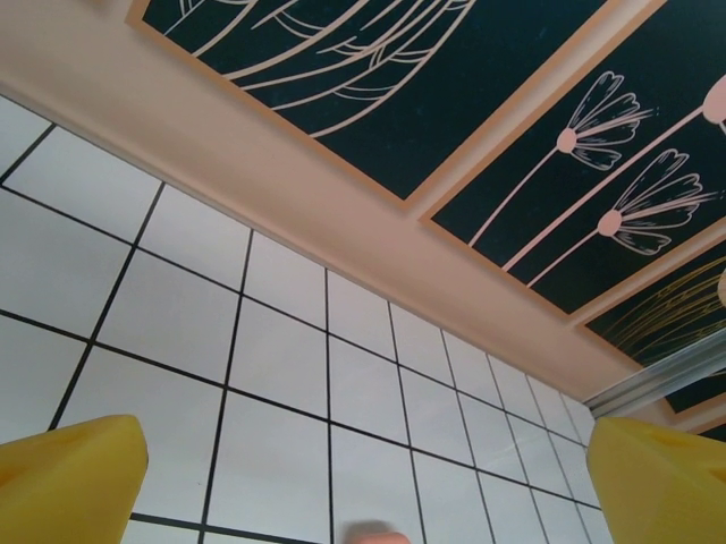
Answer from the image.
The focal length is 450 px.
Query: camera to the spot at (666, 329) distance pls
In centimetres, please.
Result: Approx. 73.2 cm
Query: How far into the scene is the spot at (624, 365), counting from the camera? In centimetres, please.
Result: Approx. 79.6 cm
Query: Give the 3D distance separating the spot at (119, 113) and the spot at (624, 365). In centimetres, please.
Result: Approx. 85.5 cm
